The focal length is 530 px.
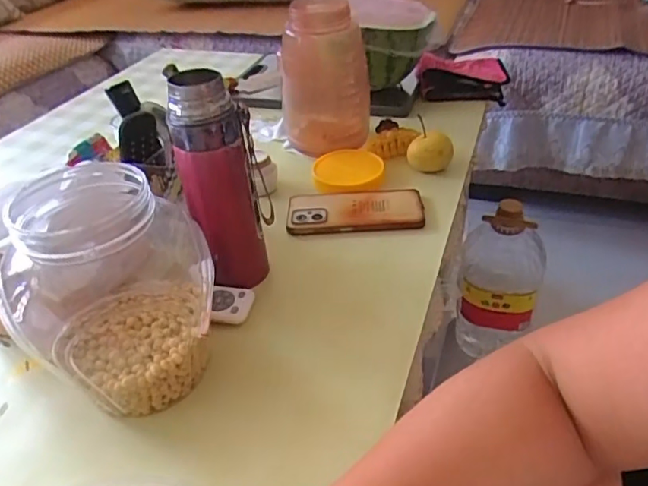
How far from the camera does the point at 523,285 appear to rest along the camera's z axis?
1.031 meters

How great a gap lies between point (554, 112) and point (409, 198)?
0.806 m

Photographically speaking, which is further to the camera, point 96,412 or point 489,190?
point 489,190

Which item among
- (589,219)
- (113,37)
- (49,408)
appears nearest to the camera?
(49,408)

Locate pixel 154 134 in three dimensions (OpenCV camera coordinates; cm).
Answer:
(-18.2, -11.7, 57.5)

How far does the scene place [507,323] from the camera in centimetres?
96.6

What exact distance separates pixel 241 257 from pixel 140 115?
18.2 cm

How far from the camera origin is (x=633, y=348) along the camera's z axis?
0.282 metres

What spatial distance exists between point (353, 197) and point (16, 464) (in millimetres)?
426

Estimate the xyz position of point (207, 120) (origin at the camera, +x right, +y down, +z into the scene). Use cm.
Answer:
(-9.6, -10.1, 43.9)

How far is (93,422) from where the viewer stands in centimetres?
43.3

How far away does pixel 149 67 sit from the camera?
116.4cm

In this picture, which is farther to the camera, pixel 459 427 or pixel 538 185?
pixel 538 185

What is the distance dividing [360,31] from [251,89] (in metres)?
0.295

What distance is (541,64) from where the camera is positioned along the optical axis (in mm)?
1220

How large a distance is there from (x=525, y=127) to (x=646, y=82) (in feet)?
0.899

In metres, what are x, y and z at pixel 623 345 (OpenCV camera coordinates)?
(0.167, 0.057, 0.289)

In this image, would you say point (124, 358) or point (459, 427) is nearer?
point (459, 427)

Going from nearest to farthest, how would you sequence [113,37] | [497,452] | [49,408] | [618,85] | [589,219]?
[497,452] < [49,408] < [618,85] < [589,219] < [113,37]

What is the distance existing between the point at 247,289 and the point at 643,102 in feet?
3.602

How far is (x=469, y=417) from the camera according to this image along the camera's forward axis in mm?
309

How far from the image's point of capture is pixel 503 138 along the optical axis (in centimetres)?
129.0

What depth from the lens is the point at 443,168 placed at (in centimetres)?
70.3
